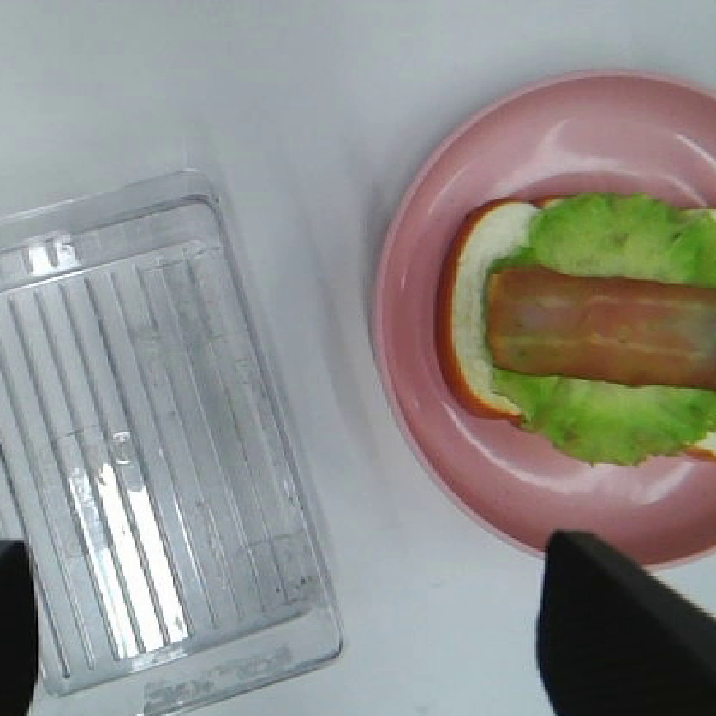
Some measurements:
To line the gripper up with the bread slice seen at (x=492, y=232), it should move 9.1 cm right and 0.1 cm up.
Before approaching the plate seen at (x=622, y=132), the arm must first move 15.2 cm right and 3.9 cm up.
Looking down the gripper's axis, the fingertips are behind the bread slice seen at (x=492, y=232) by 25.3 cm.
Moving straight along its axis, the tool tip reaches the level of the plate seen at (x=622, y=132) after 28.4 cm.
